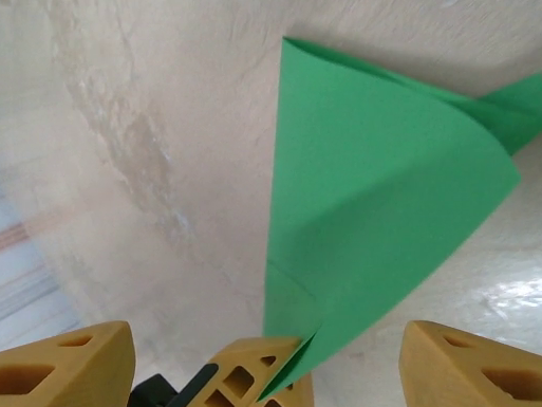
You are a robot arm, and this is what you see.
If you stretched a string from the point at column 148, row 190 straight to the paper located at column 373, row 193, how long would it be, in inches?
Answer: ~6.8 in
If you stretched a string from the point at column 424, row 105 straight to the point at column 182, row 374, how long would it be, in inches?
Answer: ~14.4 in
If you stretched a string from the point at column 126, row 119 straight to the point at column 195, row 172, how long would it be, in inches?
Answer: ~2.6 in
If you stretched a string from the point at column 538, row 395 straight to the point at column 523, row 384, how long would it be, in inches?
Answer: ~0.1 in
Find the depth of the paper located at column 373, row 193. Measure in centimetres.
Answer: ~14.1 cm
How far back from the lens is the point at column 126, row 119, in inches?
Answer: ~9.9 in
